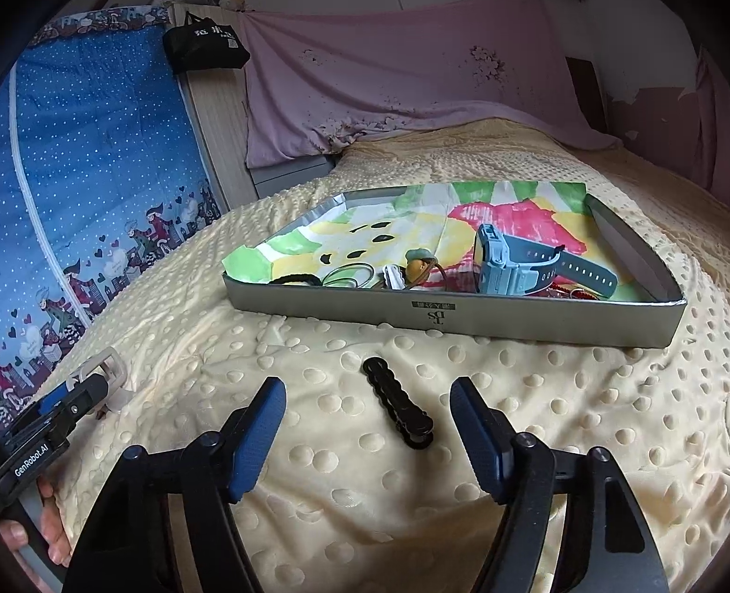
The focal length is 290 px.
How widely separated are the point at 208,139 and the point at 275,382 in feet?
4.52

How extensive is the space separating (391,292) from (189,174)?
1.11 m

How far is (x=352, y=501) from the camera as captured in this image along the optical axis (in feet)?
0.30

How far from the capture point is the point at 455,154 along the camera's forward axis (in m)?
0.71

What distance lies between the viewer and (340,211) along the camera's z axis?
1.311 ft

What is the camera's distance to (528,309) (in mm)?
131

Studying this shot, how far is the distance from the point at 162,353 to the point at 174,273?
20.7 centimetres

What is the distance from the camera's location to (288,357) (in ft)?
0.51

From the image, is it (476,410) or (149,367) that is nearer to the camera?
(476,410)

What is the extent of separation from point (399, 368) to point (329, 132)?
1.24 metres

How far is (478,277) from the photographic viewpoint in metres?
0.18

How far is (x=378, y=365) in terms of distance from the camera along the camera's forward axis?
15.0 centimetres

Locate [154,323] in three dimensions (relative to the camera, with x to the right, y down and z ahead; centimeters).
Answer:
(-22.6, 2.7, 24.6)

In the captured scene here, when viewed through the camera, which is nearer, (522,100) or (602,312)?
(602,312)

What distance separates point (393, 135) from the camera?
41.44 inches

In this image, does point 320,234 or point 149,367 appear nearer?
point 149,367

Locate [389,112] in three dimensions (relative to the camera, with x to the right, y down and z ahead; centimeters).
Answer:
(10.7, -81.8, 108.3)

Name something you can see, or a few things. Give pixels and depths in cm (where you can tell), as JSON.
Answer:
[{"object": "blue watch", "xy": [516, 268], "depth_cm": 15.1}, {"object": "grey tray", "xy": [452, 319], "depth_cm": 15.5}, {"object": "blue printed curtain", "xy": [98, 180]}, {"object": "black wavy hair clip", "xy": [397, 403], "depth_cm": 12.8}]
